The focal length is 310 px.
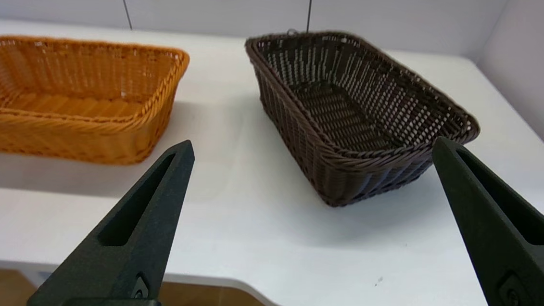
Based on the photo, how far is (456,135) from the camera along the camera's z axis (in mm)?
318

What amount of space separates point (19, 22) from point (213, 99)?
1.741 ft

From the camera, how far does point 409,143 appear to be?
0.386 meters

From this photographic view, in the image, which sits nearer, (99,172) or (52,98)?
(99,172)

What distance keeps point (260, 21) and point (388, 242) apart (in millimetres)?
535

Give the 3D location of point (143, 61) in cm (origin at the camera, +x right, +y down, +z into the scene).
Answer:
(-17.9, -12.7, 44.1)

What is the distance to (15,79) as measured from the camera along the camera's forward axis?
461 mm

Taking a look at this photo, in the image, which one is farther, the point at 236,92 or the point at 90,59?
the point at 236,92

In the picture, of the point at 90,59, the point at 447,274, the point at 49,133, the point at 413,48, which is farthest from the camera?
the point at 413,48

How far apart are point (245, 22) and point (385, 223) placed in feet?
1.725

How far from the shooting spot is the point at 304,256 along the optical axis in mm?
281

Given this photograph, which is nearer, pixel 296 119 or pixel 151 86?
pixel 296 119

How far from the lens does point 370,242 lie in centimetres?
29.3

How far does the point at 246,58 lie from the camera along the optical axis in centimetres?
63.4

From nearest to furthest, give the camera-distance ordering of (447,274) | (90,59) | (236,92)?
(447,274), (90,59), (236,92)

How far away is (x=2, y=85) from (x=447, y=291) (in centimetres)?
59.7

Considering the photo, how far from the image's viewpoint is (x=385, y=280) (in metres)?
0.263

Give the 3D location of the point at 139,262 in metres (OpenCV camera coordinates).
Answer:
(-0.032, 0.027, 0.077)

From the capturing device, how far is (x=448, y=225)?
311 millimetres

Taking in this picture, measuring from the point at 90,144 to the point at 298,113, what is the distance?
0.753 feet

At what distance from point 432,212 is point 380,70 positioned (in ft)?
0.681

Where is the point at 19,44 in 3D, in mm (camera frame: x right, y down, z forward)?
(-348, -150, 445)

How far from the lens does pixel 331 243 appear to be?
293mm
